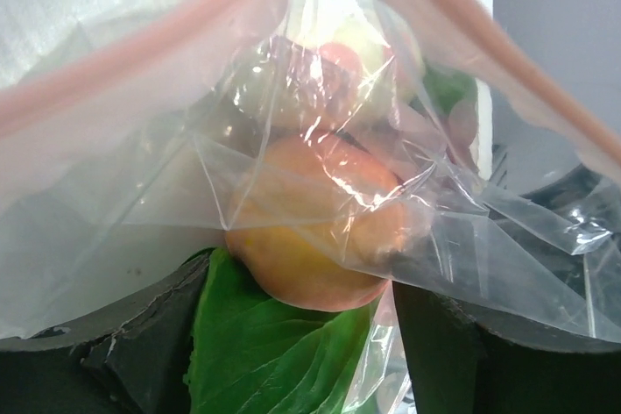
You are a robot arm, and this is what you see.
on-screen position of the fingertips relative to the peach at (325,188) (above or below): below
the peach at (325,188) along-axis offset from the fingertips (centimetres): 1
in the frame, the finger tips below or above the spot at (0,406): above
